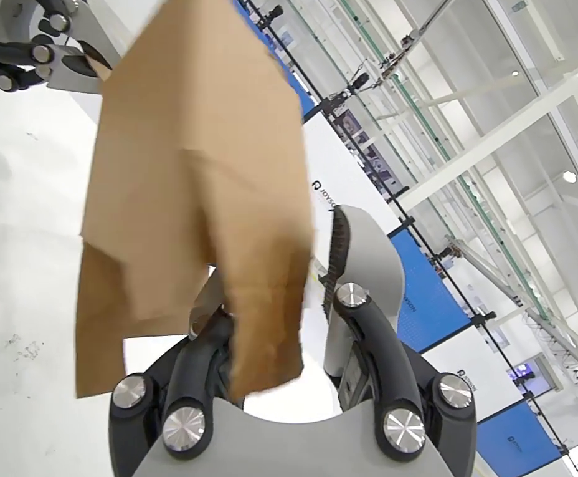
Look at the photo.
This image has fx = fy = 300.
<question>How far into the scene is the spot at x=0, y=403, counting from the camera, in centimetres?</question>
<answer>Roughly 21.4 centimetres from the viewpoint.</answer>
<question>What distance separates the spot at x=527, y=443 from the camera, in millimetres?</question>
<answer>It's 3220 millimetres away.</answer>
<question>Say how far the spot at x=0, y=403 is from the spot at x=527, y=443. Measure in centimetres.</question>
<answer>About 472.3 centimetres apart.</answer>
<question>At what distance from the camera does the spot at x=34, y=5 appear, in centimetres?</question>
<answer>About 16.3 centimetres from the camera.</answer>
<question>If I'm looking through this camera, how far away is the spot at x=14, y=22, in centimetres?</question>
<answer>Looks like 16.0 centimetres.</answer>
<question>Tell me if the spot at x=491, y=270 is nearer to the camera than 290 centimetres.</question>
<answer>No.</answer>
